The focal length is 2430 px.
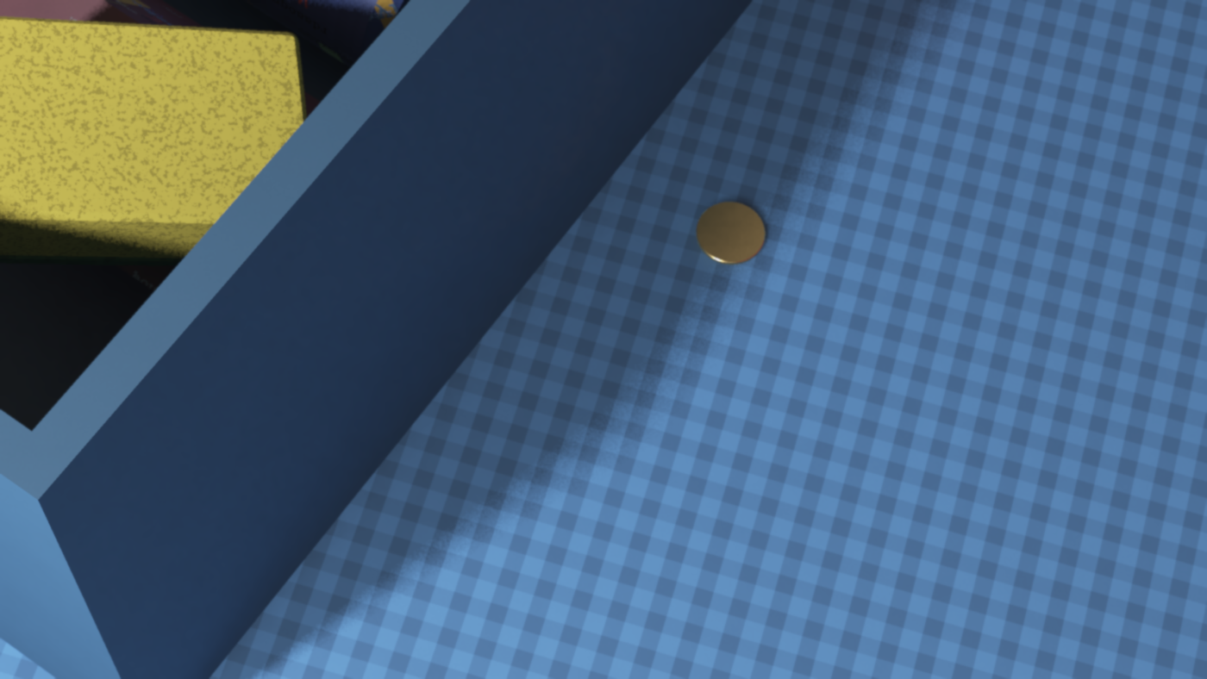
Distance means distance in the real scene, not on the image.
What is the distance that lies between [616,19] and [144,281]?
17.5cm

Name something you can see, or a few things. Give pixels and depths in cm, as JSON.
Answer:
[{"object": "coin", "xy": [730, 233], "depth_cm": 87.2}]

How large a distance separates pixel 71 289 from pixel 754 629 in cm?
26.6

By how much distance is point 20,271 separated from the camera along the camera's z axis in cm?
85.3

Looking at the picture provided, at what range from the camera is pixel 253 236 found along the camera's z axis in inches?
24.38

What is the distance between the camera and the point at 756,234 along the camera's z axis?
872mm

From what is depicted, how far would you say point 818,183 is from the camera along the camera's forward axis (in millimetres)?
885

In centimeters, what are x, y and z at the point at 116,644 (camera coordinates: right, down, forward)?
(-13.9, 8.8, 69.7)

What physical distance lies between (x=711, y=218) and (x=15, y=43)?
0.871 feet

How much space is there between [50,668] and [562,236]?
0.23 m

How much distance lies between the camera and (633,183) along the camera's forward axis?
2.892 feet

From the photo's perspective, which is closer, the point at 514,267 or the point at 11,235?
the point at 11,235

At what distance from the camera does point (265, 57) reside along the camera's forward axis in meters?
0.75

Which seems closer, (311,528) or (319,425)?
(319,425)

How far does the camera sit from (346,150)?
0.64 metres

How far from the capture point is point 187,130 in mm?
736

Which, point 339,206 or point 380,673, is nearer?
point 339,206

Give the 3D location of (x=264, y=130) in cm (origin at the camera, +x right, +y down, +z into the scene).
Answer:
(-10.4, -6.4, 74.6)
